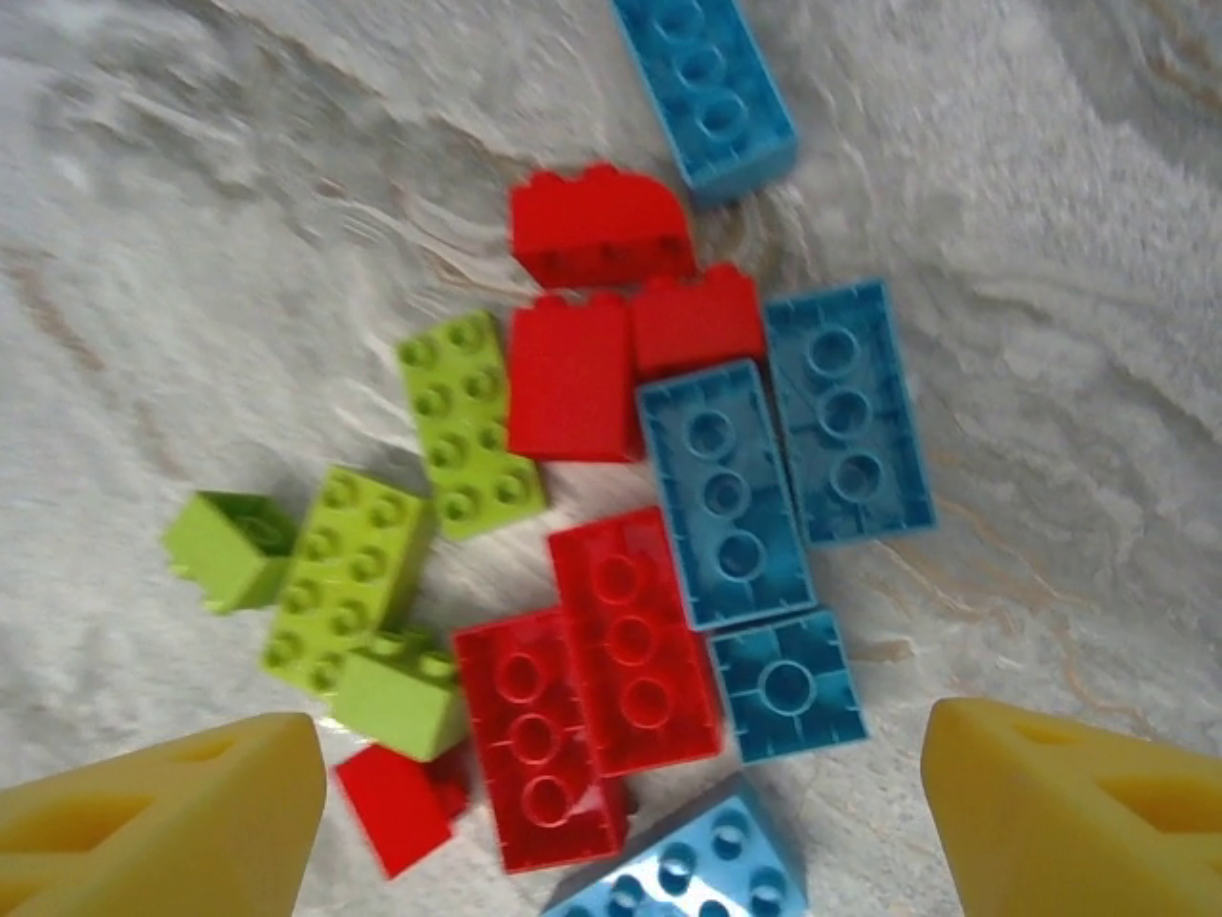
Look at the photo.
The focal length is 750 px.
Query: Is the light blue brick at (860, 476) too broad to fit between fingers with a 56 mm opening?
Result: No
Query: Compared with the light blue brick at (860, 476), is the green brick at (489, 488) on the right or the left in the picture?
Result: Left
